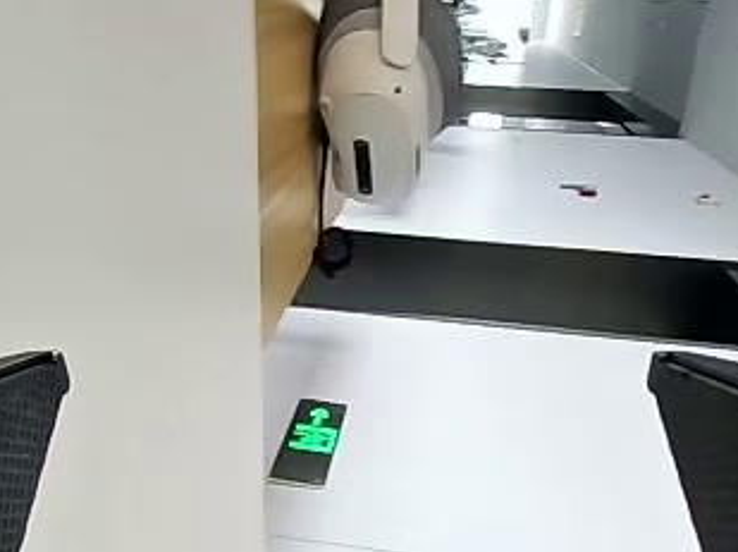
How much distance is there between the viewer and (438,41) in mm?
544

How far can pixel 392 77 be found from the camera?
0.515 meters

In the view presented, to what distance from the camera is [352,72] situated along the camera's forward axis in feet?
1.696

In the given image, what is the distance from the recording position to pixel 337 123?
1.757 feet
